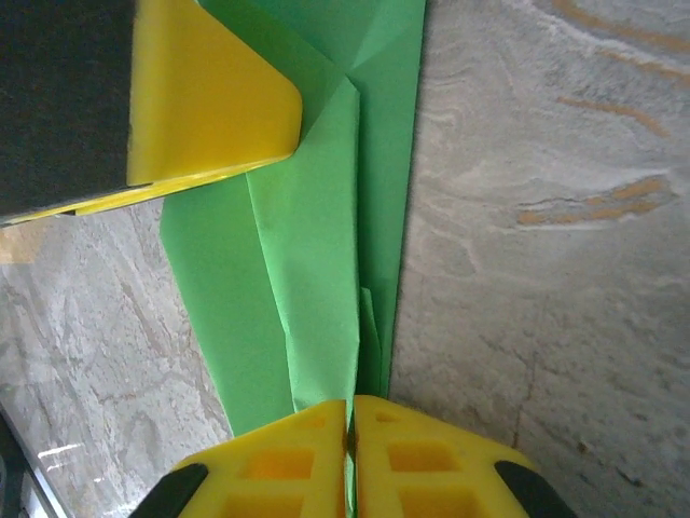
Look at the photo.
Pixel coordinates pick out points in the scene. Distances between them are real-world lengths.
Next, the distance between the spot at pixel column 623, row 305 and the spot at pixel column 17, row 352.
Answer: roughly 34.9 centimeters
Distance from the spot at pixel column 569, row 362 to the spot at pixel column 133, row 167?
Answer: roughly 8.4 centimeters
Distance, the spot at pixel column 469, row 53 to the spot at pixel column 104, row 99?
Answer: roughly 7.0 centimeters
